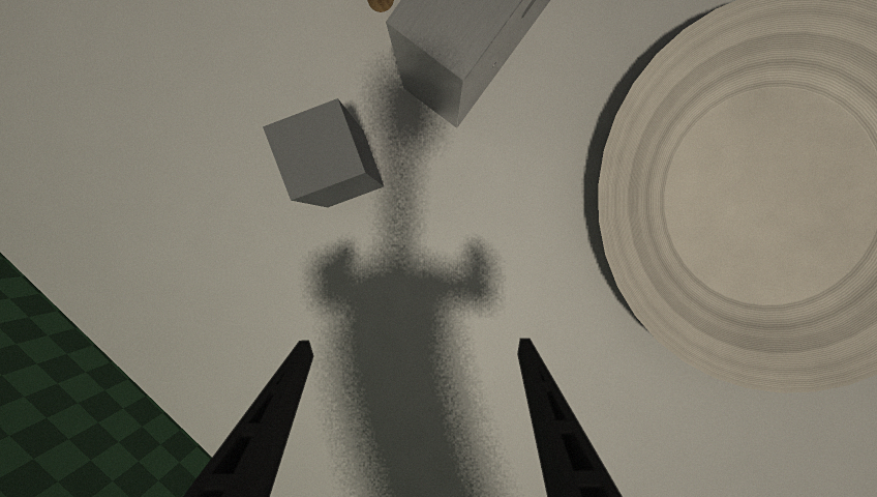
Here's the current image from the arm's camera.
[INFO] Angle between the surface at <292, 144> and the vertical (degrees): 90
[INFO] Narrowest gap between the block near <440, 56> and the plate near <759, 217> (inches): 3.1
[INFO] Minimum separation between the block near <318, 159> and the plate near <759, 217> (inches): 5.8
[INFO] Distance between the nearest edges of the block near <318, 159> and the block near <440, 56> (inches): 1.7
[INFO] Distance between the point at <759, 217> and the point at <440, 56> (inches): 10.0
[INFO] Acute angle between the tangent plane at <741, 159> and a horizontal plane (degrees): 0
